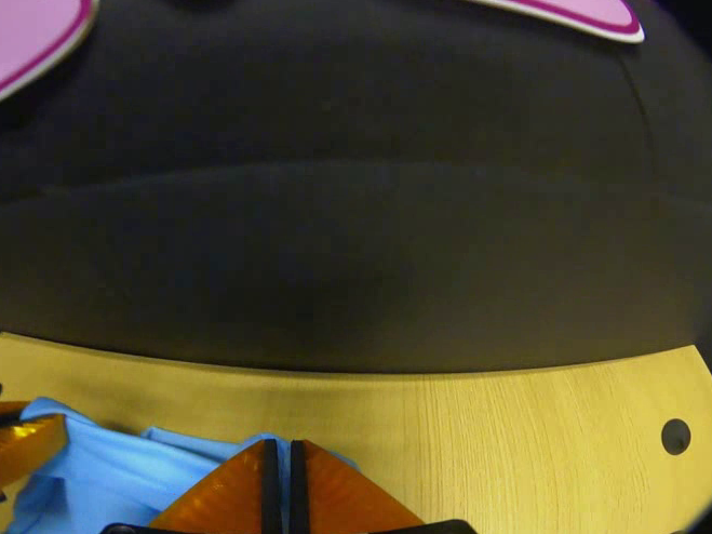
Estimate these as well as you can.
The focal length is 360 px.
the spot at pixel x=249, y=93 depth: 113 millimeters
farther target (the spot at pixel x=433, y=342, the spot at pixel x=226, y=178): The spot at pixel x=433, y=342
farther one between the spot at pixel x=331, y=505 and the spot at pixel x=278, y=101: The spot at pixel x=278, y=101
the spot at pixel x=438, y=150 z-depth: 135 millimeters
the spot at pixel x=70, y=443 camera range: 118 millimeters
